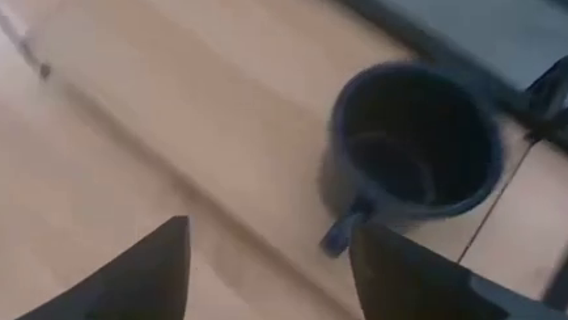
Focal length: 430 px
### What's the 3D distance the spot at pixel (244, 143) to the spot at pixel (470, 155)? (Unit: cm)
16.3 centimeters

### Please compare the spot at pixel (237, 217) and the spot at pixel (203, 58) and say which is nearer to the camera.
The spot at pixel (237, 217)

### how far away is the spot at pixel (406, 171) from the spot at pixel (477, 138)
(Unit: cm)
7.5 centimeters

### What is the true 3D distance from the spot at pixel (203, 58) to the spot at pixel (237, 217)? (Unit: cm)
14.9 centimeters

